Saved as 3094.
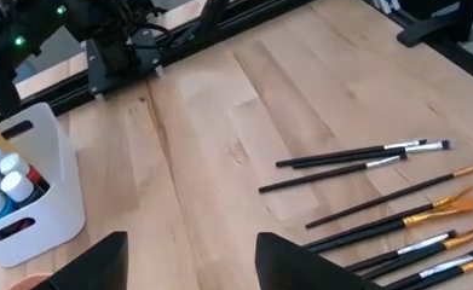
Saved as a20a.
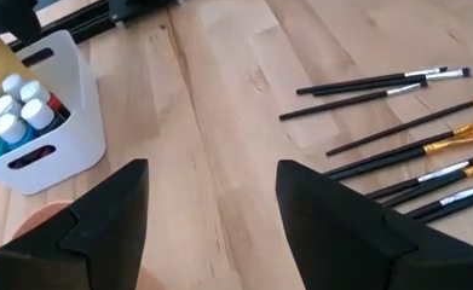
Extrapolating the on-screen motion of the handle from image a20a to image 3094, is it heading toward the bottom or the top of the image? the bottom
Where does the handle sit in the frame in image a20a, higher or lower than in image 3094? higher
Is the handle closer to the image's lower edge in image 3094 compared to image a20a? yes
